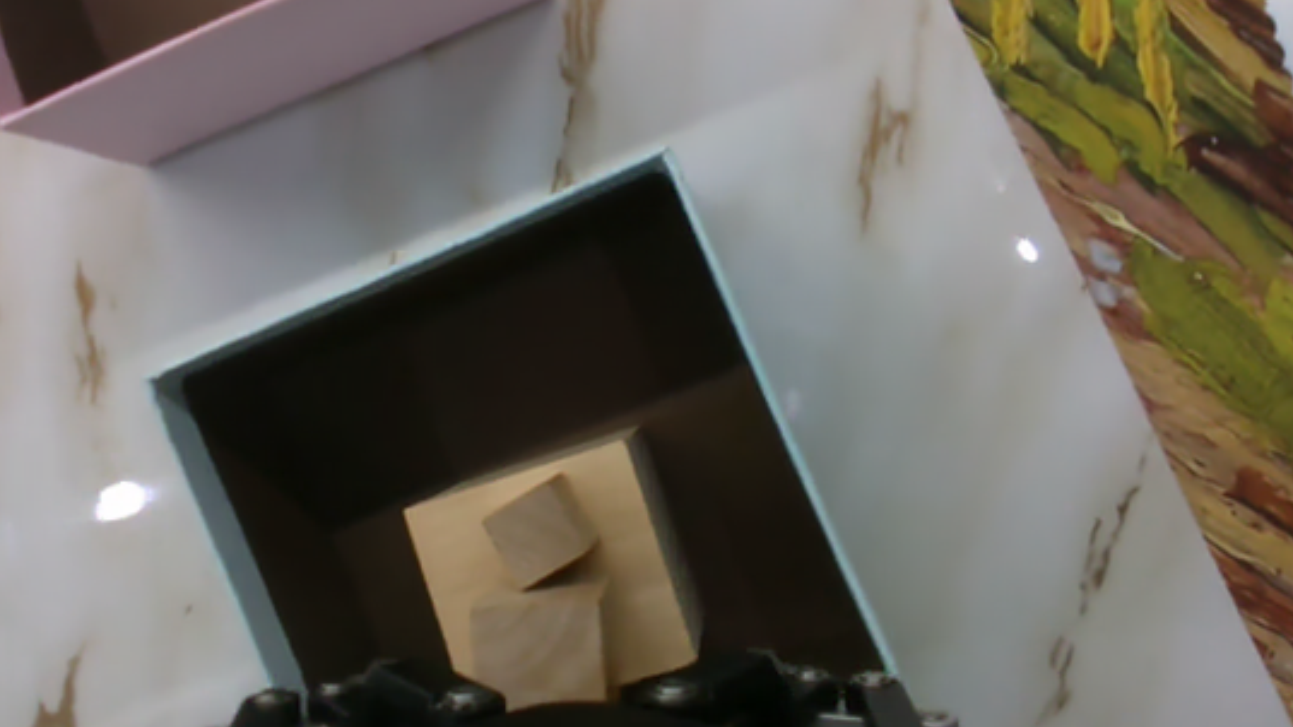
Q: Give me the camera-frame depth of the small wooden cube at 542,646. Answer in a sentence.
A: The distance from the camera to the small wooden cube at 542,646 is 24.6cm.
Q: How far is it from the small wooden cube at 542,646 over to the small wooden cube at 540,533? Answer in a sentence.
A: Going straight from the small wooden cube at 542,646 to the small wooden cube at 540,533 covers 2.7cm.
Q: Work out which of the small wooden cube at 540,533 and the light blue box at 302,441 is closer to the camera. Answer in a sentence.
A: Between the small wooden cube at 540,533 and the light blue box at 302,441, the one more in the foreground is the small wooden cube.
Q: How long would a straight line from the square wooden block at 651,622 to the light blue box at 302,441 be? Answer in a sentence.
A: Between the square wooden block at 651,622 and the light blue box at 302,441, the distance is 13.1cm.
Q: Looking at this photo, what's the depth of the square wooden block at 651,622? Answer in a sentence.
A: The distance from the camera to the square wooden block at 651,622 is 27.0cm.
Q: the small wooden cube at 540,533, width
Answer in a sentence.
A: The small wooden cube at 540,533 is approximately 2.1cm in width.
